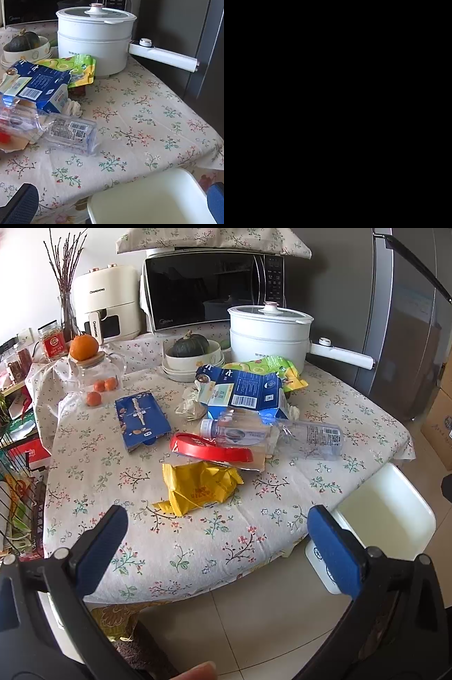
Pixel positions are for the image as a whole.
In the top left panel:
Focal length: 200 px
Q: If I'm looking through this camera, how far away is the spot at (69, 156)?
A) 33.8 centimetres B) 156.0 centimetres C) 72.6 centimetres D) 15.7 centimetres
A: A)
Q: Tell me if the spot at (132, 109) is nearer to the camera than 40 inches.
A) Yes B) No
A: A)
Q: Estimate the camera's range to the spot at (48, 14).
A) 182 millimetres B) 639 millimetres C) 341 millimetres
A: B)
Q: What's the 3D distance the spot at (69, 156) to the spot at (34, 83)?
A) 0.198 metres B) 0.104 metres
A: A)
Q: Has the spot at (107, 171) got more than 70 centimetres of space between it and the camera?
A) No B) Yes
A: A)
